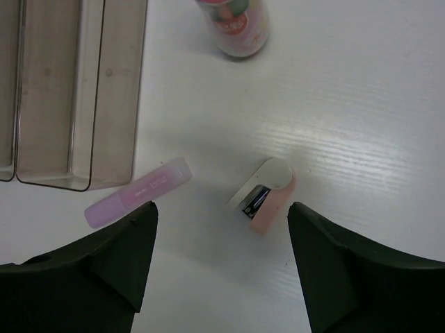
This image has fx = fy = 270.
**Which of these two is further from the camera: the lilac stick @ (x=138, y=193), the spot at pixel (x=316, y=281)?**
the lilac stick @ (x=138, y=193)

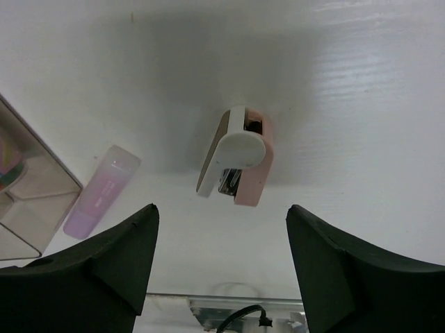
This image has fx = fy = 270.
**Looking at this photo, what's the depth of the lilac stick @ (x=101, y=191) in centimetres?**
19.9 cm

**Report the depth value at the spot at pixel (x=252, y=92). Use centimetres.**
14.8 cm

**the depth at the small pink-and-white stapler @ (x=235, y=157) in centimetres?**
14.6 cm

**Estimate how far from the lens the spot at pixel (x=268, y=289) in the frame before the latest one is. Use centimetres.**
24.6 cm

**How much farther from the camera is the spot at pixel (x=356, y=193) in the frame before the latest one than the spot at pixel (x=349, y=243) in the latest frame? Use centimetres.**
13.7 cm

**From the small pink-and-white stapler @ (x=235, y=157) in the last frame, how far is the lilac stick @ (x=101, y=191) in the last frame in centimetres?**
11.2 cm

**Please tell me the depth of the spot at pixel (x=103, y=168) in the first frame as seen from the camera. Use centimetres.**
24.0 cm

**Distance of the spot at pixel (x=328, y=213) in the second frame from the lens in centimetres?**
20.9 cm

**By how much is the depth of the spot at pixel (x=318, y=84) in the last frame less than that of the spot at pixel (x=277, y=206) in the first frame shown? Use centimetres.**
7.7 cm

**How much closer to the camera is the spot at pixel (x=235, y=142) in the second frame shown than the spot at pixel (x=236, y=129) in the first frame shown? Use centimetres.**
10.8 cm

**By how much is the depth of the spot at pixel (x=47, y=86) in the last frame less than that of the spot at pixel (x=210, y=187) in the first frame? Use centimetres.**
9.6 cm

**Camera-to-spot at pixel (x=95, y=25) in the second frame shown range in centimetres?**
13.2 cm

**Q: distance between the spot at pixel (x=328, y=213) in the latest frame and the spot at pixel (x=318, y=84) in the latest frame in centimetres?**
10.9 cm

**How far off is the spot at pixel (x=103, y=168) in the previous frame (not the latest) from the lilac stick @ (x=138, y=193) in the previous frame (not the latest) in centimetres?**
3.8 cm

